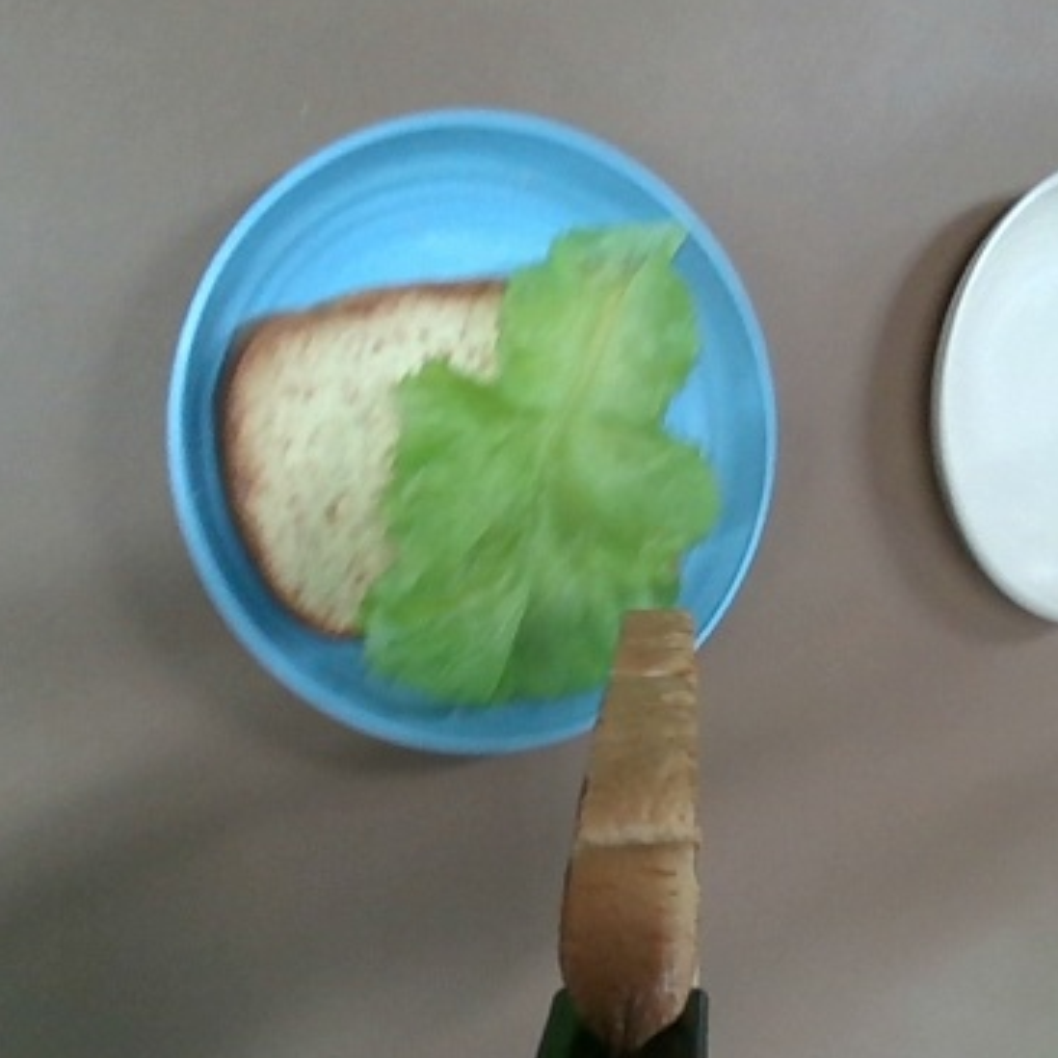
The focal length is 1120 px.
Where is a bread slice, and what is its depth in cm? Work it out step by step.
Pixel: (313, 380)
Opposite edges: (257, 564), (406, 286)
Span in the image = sqrt((406 - 257)^2 + (564 - 286)^2) = 315 px
Physical span ≈ 9.6 cm
Depth = focal length * physical span / span in the image = 1120 * 9.6 / 315 = 34.1 cm
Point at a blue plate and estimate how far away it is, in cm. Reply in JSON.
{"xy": [429, 198], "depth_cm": 35.0}
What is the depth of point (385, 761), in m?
0.381
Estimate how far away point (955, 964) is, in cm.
54.2
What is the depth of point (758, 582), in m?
0.445
